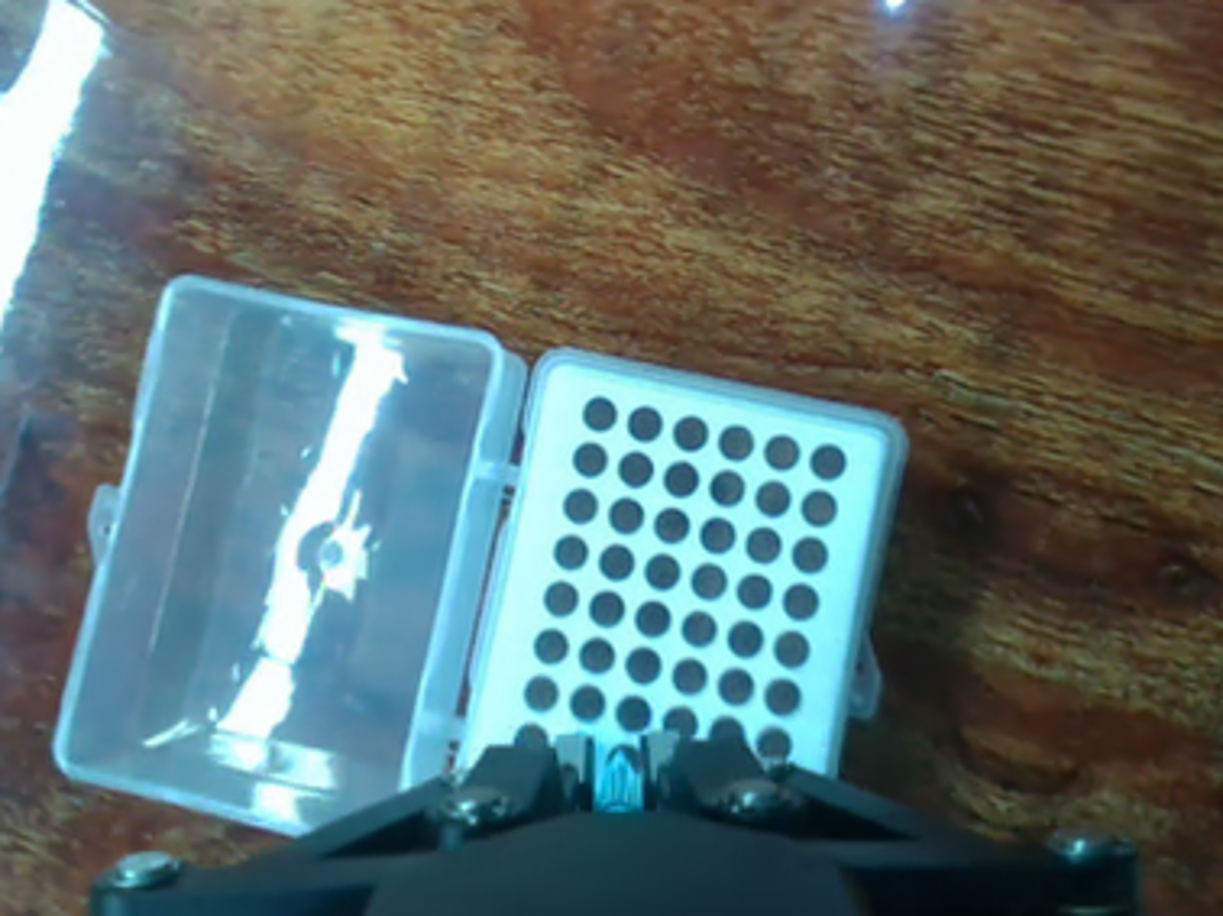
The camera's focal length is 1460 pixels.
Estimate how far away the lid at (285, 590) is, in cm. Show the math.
True span: about 13.3 cm
Edge pixels: (241, 815), (342, 308)
Span in pixels = sqrt((342 - 241)^2 + (815 - 308)^2) = 517 px
Distance = focal length * true span / span in pixels = 1460 * 13.3 / 517 = 37.6 cm
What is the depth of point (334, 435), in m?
0.38
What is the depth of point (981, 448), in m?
0.38
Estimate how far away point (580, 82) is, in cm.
39.2
